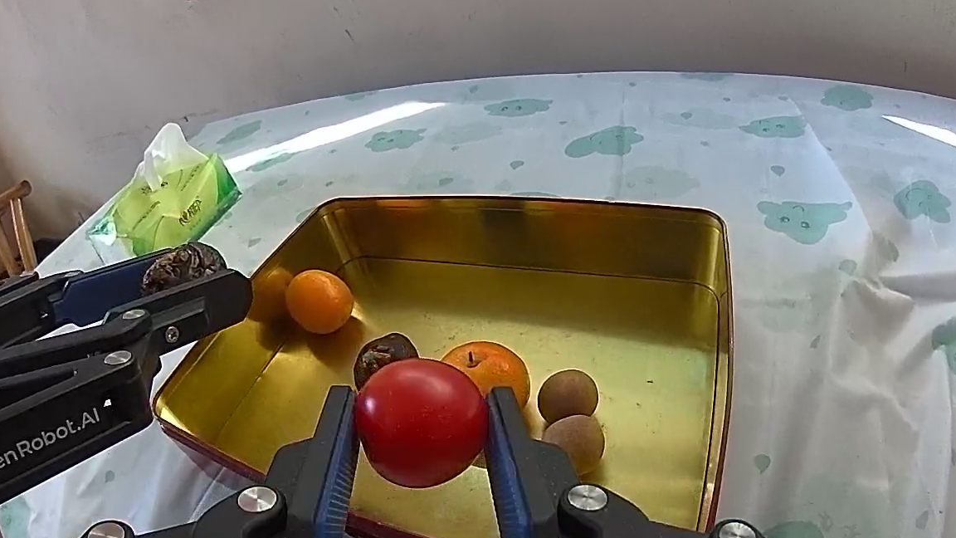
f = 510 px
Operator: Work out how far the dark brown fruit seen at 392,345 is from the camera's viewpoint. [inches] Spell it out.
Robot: Ten inches
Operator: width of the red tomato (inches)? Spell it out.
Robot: One inch
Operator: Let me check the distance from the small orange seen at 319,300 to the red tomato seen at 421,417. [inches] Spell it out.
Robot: Seven inches
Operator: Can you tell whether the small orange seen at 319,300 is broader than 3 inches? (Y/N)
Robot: N
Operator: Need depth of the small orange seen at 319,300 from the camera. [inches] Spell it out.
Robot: Eleven inches
